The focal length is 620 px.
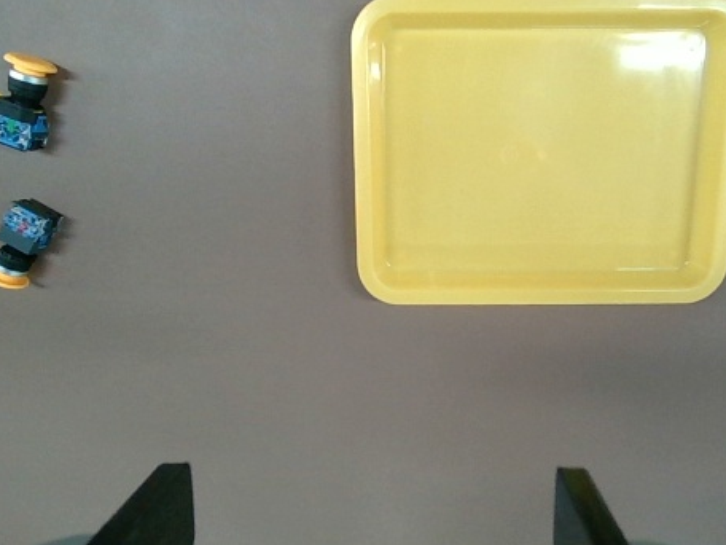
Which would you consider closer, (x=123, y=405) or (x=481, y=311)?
(x=481, y=311)

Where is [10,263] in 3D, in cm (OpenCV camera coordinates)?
(-32.0, -0.8, 59.0)

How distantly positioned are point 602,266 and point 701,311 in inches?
4.21

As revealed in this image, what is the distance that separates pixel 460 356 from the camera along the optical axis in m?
0.596

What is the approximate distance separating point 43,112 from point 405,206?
0.332m

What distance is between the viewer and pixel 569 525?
0.431 feet

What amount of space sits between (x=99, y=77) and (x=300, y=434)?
1.262ft

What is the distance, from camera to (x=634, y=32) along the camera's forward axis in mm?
507

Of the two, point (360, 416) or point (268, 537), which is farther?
point (268, 537)

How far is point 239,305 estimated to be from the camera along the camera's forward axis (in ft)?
1.990

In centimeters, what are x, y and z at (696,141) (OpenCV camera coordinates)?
(29.9, -11.8, 52.3)

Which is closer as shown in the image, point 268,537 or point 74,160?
point 74,160

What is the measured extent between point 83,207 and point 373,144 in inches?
11.05

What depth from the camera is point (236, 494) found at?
0.658 metres

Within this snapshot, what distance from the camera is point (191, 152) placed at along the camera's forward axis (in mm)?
575

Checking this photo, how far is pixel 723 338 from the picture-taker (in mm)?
564

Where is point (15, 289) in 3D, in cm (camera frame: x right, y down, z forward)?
(-33.4, 1.6, 62.6)

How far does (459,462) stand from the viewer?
2.047 ft

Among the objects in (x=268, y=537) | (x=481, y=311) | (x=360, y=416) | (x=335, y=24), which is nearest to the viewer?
(x=335, y=24)

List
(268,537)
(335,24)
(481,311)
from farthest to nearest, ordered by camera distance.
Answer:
(268,537) → (481,311) → (335,24)

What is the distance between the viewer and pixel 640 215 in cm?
54.5

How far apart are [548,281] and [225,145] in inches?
12.63

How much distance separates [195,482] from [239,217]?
283mm
